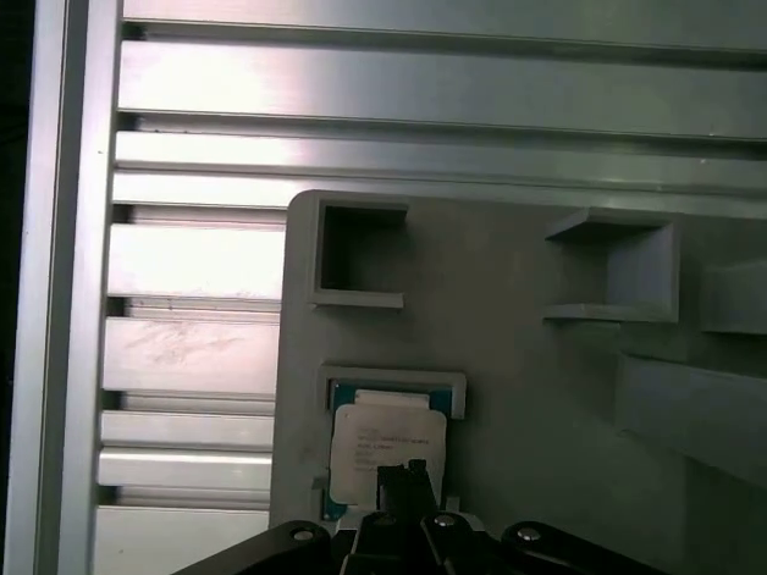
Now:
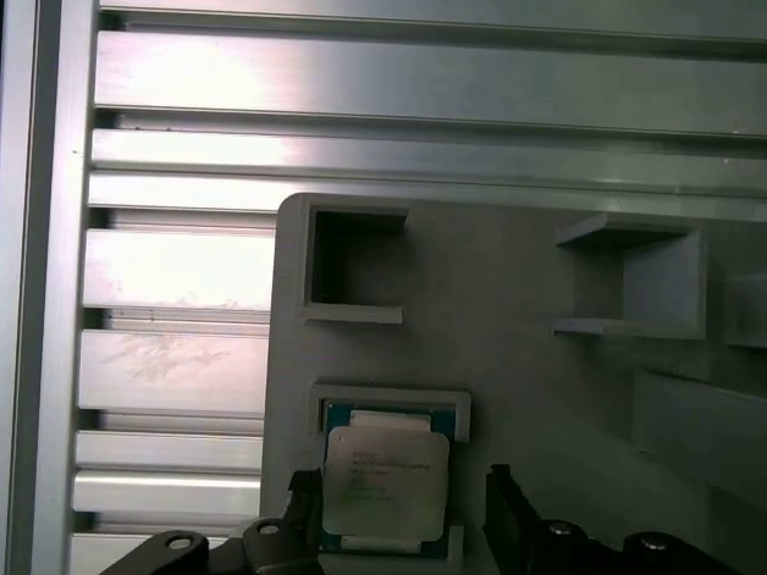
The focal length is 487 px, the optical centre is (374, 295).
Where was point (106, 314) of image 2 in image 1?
[128, 303]
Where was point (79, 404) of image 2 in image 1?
[104, 386]
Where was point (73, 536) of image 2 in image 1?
[98, 508]
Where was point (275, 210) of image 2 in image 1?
[285, 206]
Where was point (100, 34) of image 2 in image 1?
[123, 44]
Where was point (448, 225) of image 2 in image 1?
[445, 220]
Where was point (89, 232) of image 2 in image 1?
[113, 227]
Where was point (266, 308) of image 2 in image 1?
[277, 296]
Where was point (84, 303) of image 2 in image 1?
[109, 292]
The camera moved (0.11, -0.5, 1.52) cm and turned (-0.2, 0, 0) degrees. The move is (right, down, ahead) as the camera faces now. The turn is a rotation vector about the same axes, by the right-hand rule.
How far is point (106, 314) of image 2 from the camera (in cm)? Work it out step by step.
Match in image 1: (128, 303)
Lens distortion: small
Corrected for the turn = (128, 303) rotated by (0.2, 0, 0) degrees = (128, 301)
Parallax in x = 128 − 106 = 22 px
Pixels from centre = 128 − 374 = -246 px
Depth = (focal length × move right − pixels from centre × move ahead) / parallax = (487 × 0.11 − (-246) × 1.52) / 22 = (53.57 − (-373.92)) / 22 = 427.49 / 22 = 19.4 cm
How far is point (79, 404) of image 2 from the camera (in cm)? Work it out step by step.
Match in image 1: (104, 386)
Lens distortion: small
Corrected for the turn = (104, 386) rotated by (0.2, 0, 0) degrees = (104, 384)
Parallax in x = 104 − 79 = 25 px
Pixels from centre = 104 − 374 = -270 px
Depth = (focal length × move right − pixels from centre × move ahead) / parallax = (487 × 0.11 − (-270) × 1.52) / 25 = (53.57 − (-410.4)) / 25 = 463.97 / 25 = 18.6 cm
